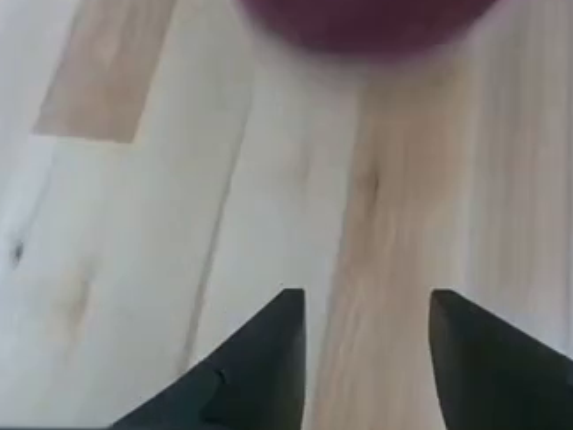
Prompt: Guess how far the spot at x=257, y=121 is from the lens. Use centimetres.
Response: 22.3 cm

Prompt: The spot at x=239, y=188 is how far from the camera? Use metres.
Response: 0.214 m

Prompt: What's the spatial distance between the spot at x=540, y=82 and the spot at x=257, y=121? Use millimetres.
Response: 107 mm

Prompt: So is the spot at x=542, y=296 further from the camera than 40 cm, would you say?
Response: no

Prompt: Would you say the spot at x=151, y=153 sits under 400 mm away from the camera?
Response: yes

